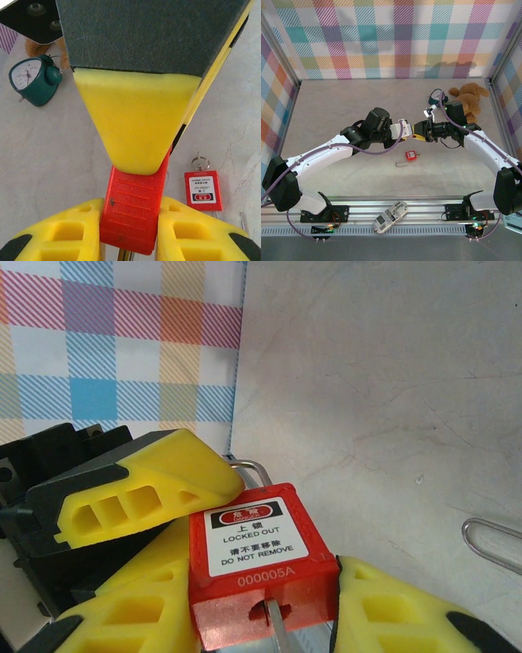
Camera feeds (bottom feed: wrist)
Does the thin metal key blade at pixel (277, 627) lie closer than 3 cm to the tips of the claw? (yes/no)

yes

